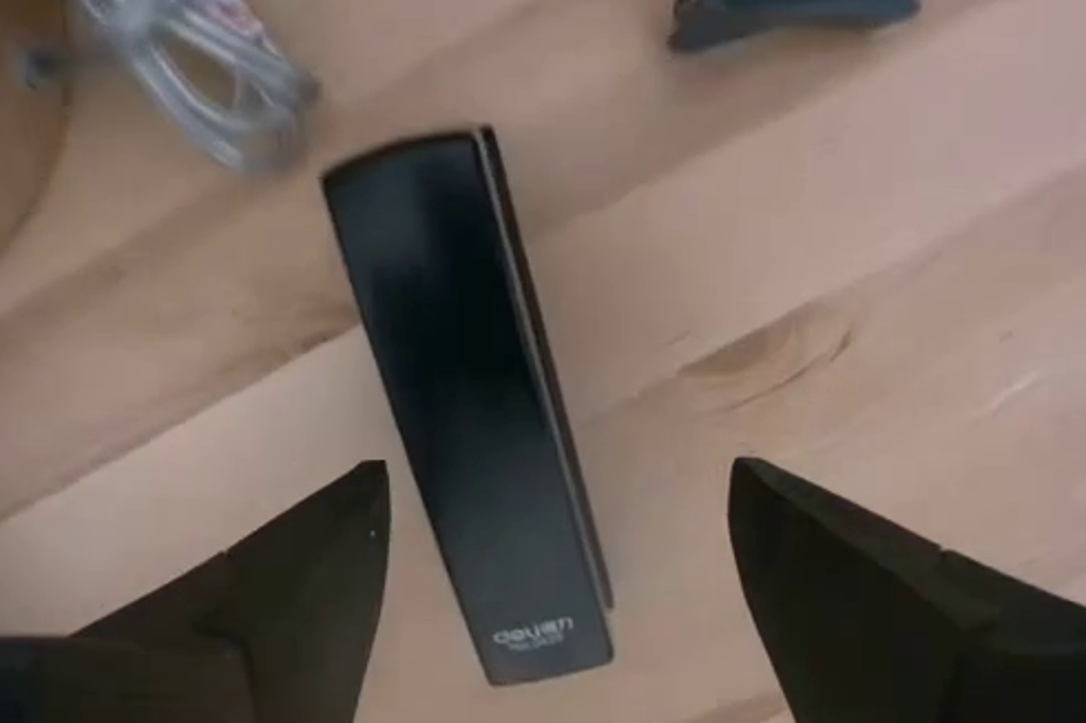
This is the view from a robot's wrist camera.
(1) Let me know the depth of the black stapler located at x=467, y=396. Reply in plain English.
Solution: From the lens, the black stapler located at x=467, y=396 is about 12.7cm away.
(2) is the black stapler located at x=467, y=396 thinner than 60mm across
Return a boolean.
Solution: True
